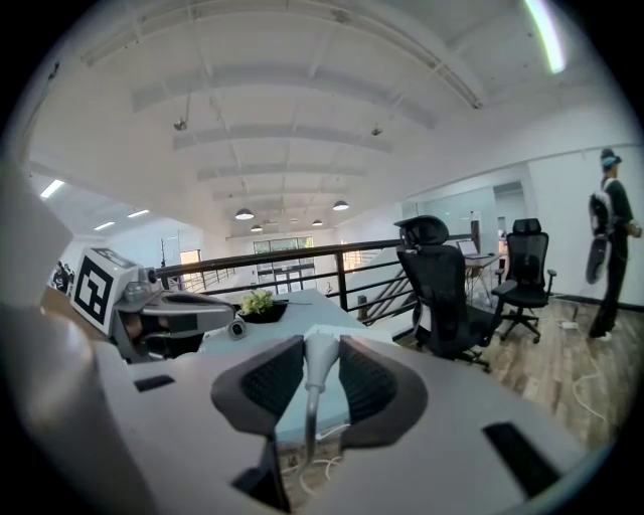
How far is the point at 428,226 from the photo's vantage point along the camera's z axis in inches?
25.06

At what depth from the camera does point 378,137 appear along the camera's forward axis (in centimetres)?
316.2

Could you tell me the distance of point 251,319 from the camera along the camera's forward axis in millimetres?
542

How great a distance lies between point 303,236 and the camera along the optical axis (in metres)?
6.82

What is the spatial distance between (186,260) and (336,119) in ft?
20.16

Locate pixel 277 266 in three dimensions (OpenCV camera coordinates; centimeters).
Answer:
(-239.9, 33.5, 742.3)

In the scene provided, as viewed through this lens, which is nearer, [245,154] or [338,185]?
[245,154]

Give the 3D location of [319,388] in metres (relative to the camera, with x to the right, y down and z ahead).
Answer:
(-0.004, 0.083, 0.080)

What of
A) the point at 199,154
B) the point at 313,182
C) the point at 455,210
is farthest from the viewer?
the point at 313,182

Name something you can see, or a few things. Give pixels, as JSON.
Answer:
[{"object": "cord", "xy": [310, 434]}]

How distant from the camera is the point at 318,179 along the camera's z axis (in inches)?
198.08

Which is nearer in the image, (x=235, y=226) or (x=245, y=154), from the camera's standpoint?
(x=245, y=154)

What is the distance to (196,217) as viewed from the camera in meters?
4.22

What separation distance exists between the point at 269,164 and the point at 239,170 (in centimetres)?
87.2

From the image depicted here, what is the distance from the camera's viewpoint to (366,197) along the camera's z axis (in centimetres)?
514.7

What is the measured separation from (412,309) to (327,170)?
14.984 feet

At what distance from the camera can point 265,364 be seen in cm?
6.1

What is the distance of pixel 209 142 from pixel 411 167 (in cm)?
475.3
